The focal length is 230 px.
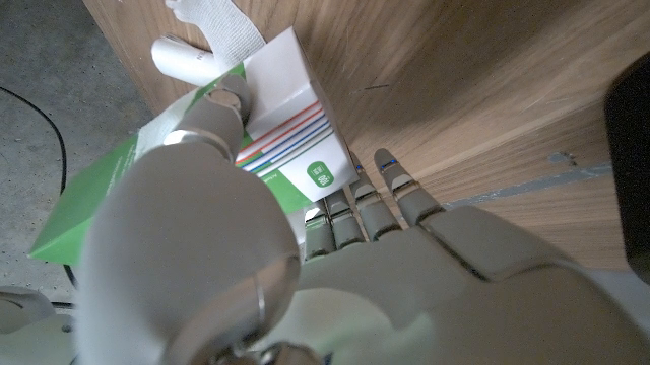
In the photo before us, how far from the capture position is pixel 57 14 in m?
0.661

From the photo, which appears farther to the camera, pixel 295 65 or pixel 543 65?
pixel 543 65

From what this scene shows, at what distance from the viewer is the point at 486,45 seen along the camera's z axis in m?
0.138

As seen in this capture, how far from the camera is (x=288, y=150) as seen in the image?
0.380 ft

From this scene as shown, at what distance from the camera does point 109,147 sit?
638 mm

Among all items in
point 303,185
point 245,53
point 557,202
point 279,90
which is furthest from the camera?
point 557,202

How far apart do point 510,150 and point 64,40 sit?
107.9cm

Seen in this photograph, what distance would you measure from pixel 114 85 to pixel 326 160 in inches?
34.06

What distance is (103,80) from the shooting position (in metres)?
0.665

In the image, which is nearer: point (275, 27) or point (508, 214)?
point (275, 27)

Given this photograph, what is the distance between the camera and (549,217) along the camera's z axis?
27.1 centimetres

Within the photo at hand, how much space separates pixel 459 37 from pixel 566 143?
0.414 ft

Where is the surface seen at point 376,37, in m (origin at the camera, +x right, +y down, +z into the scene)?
(0.039, -0.096, 0.156)

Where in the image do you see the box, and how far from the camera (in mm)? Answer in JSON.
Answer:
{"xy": [279, 101], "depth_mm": 98}

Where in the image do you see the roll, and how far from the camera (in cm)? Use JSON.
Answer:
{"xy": [185, 59], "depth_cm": 21.2}

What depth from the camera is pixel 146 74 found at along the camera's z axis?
0.963 ft

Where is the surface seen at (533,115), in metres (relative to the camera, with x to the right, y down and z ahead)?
(0.157, -0.050, 0.167)

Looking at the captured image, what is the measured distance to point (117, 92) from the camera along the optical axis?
67.0cm

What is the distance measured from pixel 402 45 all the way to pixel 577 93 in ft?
0.374
